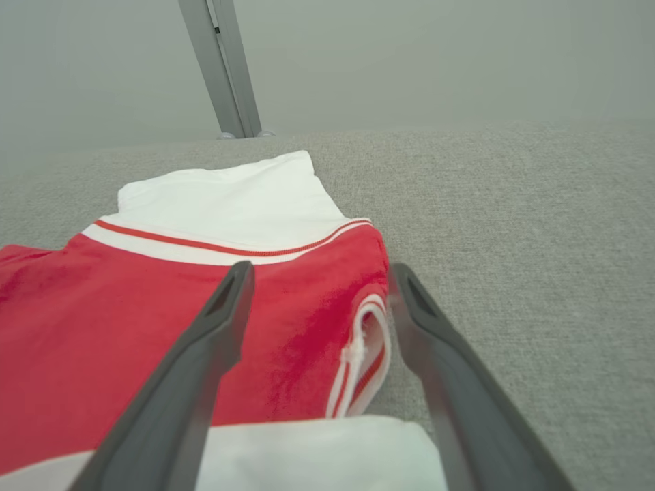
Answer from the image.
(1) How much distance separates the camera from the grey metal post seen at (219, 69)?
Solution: It's roughly 51.7 cm from the lens.
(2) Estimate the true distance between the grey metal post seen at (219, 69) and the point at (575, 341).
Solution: 56.3 cm or so.
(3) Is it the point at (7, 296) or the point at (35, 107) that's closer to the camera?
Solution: the point at (7, 296)
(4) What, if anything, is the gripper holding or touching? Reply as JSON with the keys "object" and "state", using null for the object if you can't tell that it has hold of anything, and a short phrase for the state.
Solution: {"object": null, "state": "jaws open around a fold of cloth, no clear grip"}
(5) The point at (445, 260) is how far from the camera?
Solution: About 16.9 cm.
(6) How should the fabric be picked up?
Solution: Pinch a raised fold gently.
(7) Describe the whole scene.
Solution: A red and white piece of fabric with striped trim lies loosely on a grey textured surface. Two dark gripper fingers reach in from the bottom of the view, open on either side of a raised fold. Behind the surface is a plain pale grey background with a grey metal post.
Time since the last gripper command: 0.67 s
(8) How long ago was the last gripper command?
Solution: 0.67 s
